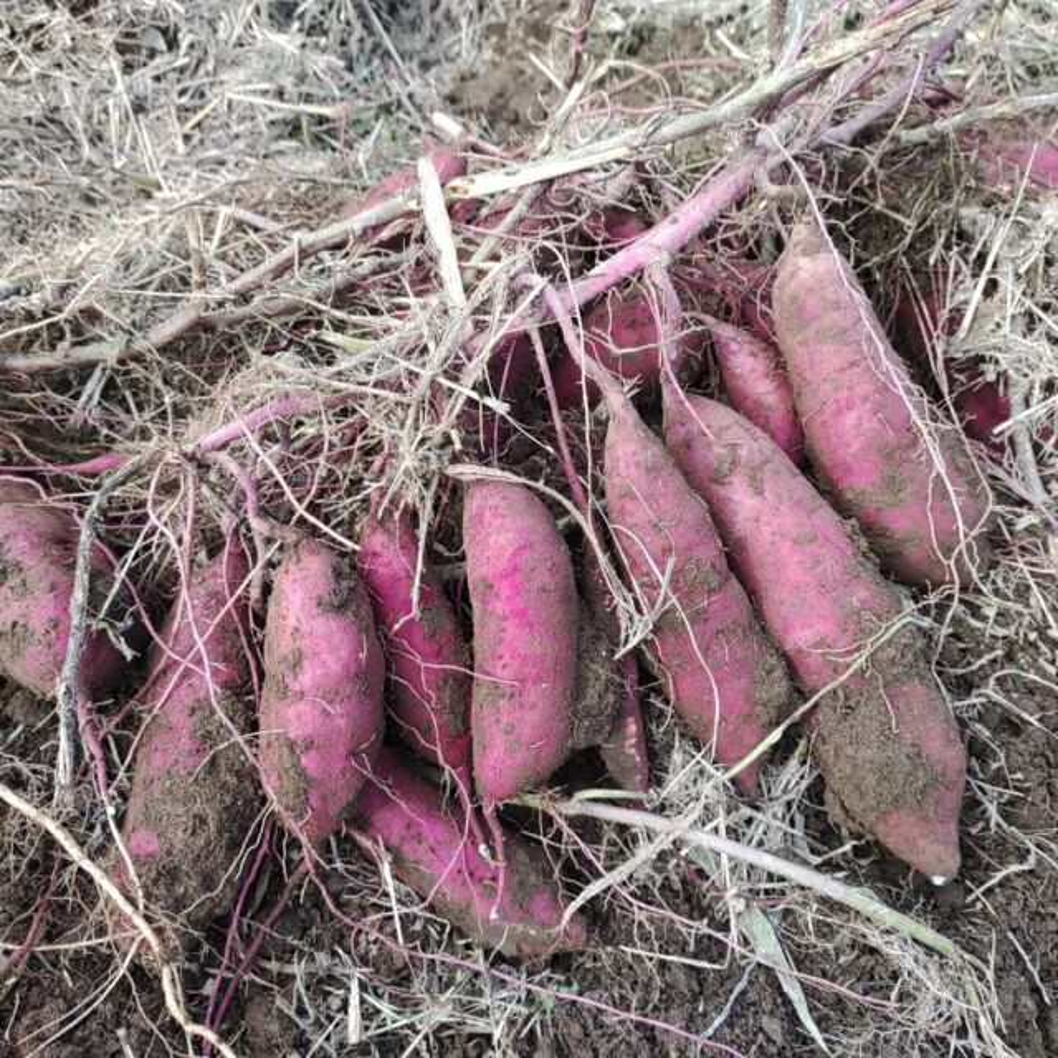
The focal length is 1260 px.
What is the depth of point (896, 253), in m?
0.542
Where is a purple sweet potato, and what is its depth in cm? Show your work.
Location: (827, 632)
Edges: (701, 397), (956, 870)
Size in pixels = sqrt((956 - 701)**2 + (870 - 397)**2) = 537 px
Physical size ~ 19.5 cm
Depth = focal length * physical size / size in pixels = 1260 * 19.5 / 537 = 45.8 cm
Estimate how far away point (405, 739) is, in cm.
47.2
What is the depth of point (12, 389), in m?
0.517
